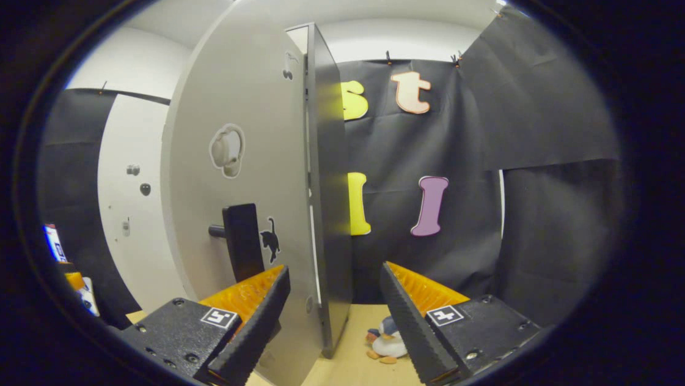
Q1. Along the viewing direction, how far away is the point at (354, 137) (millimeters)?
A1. 841

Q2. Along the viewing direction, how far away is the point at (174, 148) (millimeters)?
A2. 90

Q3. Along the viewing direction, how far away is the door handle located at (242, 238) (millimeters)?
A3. 114

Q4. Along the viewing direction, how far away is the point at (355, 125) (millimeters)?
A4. 838

